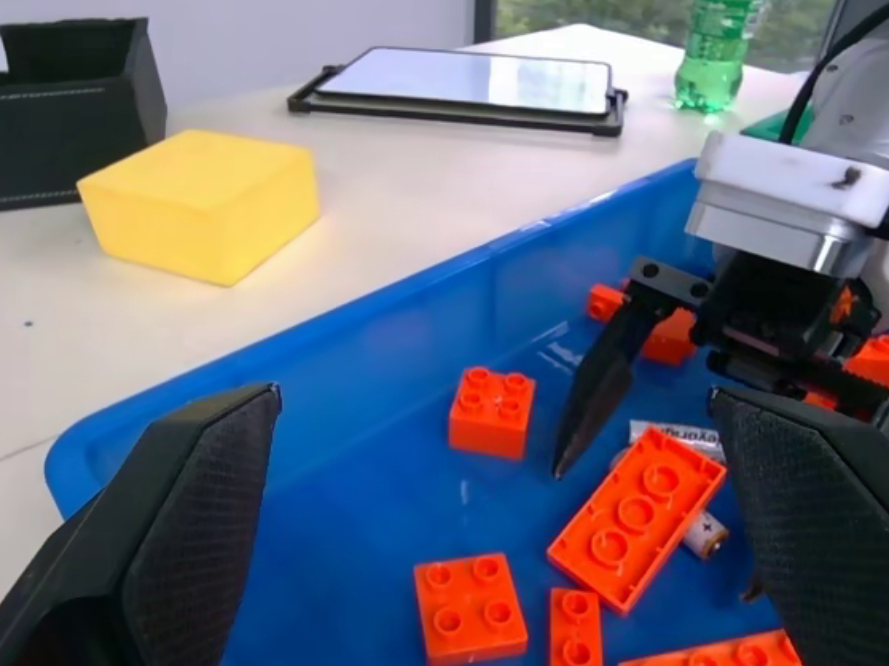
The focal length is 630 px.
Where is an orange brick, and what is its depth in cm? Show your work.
Position in the image: (472, 617)
Edges: (463, 559), (479, 660)
Span in the image = sqrt((479 - 463)^2 + (660 - 559)^2) = 102 px
Actual span: about 3.1 cm
Distance from the camera = focal length * actual span / span in the image = 630 * 3.1 / 102 = 19.1 cm
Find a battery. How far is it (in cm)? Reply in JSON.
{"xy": [704, 440], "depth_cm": 24.6}
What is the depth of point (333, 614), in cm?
20.2
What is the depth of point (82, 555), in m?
0.059
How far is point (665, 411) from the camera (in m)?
0.274
